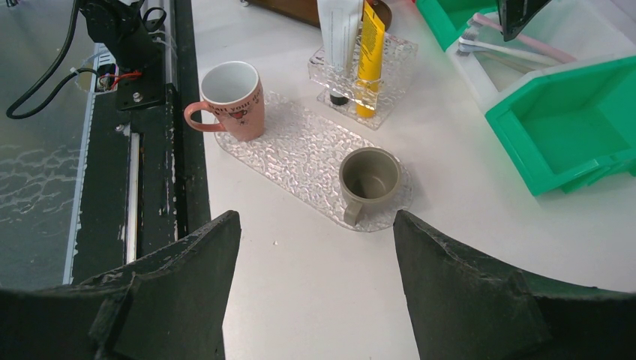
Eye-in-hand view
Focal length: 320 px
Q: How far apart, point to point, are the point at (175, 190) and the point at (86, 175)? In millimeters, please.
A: 127 mm
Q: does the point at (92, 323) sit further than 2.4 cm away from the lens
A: yep
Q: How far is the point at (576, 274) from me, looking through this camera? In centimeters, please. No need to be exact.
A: 34 cm
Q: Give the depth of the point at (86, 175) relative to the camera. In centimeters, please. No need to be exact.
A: 42 cm
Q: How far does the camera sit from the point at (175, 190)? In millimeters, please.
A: 411 mm
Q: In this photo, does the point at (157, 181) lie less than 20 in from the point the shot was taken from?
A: yep
